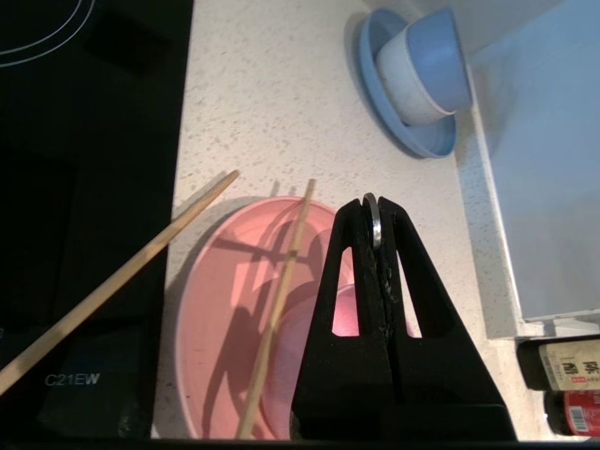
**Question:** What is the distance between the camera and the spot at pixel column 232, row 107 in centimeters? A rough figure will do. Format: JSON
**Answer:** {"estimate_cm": 29}

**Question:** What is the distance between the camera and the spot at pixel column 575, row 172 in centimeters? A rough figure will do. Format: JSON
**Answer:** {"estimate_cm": 45}

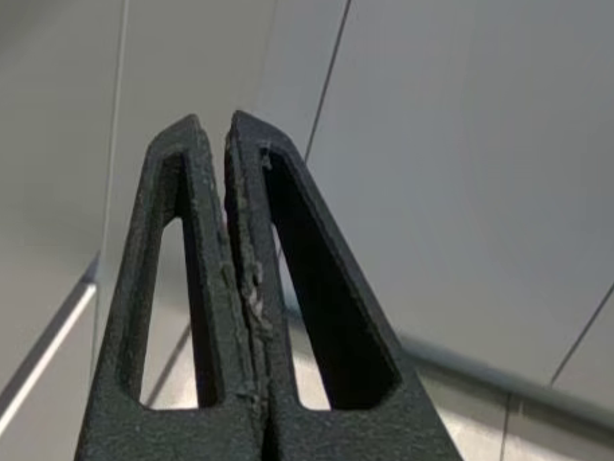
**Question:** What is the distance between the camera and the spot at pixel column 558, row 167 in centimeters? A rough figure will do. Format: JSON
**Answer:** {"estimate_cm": 84}

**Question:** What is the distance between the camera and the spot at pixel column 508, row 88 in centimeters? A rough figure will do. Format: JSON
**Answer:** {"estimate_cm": 80}

